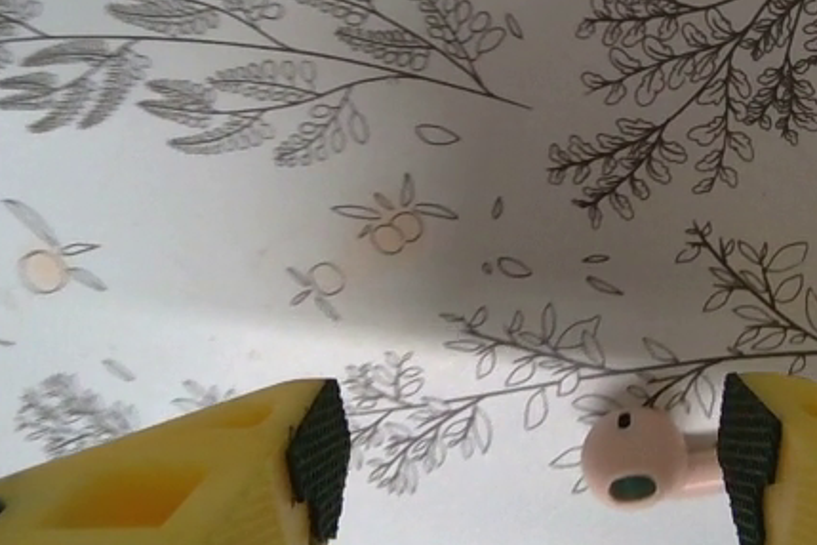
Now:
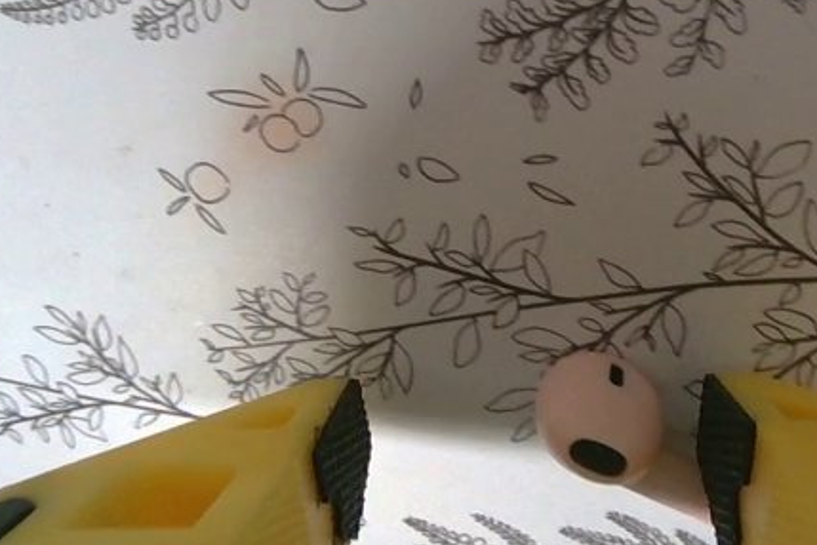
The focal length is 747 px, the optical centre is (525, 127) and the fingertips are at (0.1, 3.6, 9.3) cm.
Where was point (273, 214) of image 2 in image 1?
[379, 303]
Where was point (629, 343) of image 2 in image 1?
[668, 407]
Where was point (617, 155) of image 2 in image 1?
[657, 254]
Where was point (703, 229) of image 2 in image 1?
[726, 313]
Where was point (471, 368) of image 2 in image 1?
[539, 430]
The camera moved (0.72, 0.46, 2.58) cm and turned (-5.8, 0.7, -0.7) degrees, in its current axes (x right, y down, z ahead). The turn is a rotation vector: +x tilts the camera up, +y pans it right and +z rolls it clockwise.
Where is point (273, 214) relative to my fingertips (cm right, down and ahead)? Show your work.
Match in image 1: (379, 303)
Lens distortion: small
With the camera's turn undone = (379, 303) rotated by (5.8, -0.7, 0.7) degrees = (371, 223)
Parallax in x = 371 - 273 = 98 px
Pixels from centre = 371 - 525 = -154 px
Depth = (focal length * move right - pixels from centre * move ahead) / parallax = (747 * 0.72 - (-154) * 2.58) / 98 = (537.84 - (-397.32)) / 98 = 935.16 / 98 = 9.5 cm
Right of the camera = (x - centre x) * depth / focal length = (273 - 525) * 9.5 / 747 = -3.2 cm
Down from the camera = (y - centre y) * depth / focal length = (214 - 127) * 9.5 / 747 = 1.1 cm
Offset = (right, down, depth) - fingertips = (-3.2, 1.1, 9.5) - (0.1, 3.6, 9.3) = (-3.3, -2.5, 0.2) cm
Between the fingers? no
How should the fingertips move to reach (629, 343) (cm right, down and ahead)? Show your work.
Match in image 1: (668, 407)
Lens distortion: small
With the camera's turn undone = (668, 407) rotated by (5.8, -0.7, 0.7) degrees = (651, 325)
Parallax in x = 651 - 629 = 22 px
Pixels from centre = 651 - 525 = 126 px
Depth = (focal length * move right - pixels from centre * move ahead) / parallax = (747 * 0.72 - 126 * 2.58) / 22 = (537.84 - 325.08) / 22 = 212.76 / 22 = 9.7 cm
Right of the camera = (x - centre x) * depth / focal length = (629 - 525) * 9.7 / 747 = 1.4 cm
Down from the camera = (y - centre y) * depth / focal length = (343 - 127) * 9.7 / 747 = 2.8 cm
Offset = (right, down, depth) - fingertips = (1.4, 2.8, 9.7) - (0.1, 3.6, 9.3) = (1.3, -0.8, 0.4) cm
Between the fingers? maybe
